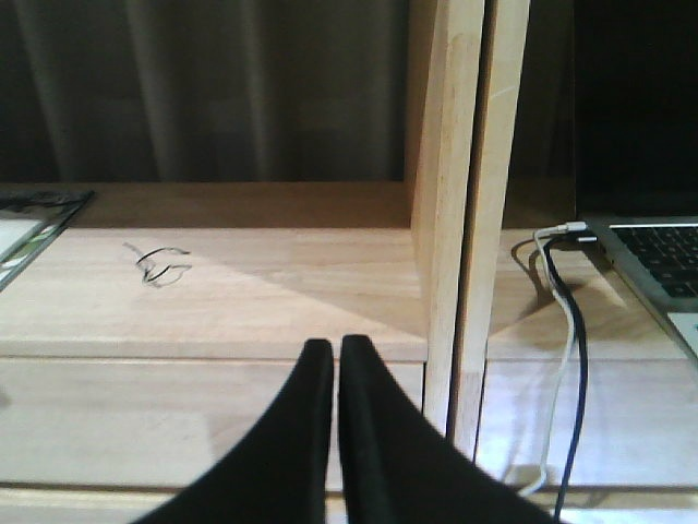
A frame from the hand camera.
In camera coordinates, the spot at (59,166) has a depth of 28.4 inches.
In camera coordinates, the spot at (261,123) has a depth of 27.1 inches.
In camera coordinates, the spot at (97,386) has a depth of 15.8 inches.
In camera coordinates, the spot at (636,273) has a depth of 17.6 inches.
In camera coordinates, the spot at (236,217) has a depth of 22.0 inches.
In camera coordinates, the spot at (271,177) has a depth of 28.2 inches.
